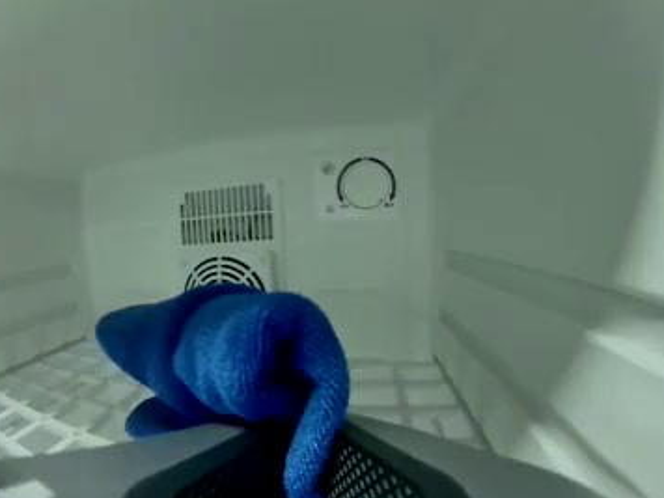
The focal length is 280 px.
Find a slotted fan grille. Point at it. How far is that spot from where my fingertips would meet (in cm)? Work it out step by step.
Where the fingertips would meet: pixel (292, 406), depth: about 10.7 cm
Slotted fan grille: pixel (226, 217), depth: about 23.6 cm
Ahead = object depth - fingertip depth = 23.6 - 10.7 = 12.9 cm
Right of the fingertips: about -6.5 cm
Down from the fingertips: about -10.2 cm
Total distance = sqrt(ahead^2 + right^2 + down^2) = sqrt(12.9^2 + (-6.5)^2 + (-10.2)^2) = 17.7 cm
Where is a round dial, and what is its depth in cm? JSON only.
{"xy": [366, 185], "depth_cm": 21.1}
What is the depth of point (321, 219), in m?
0.222
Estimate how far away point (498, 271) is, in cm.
10.9
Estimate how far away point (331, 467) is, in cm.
8.4
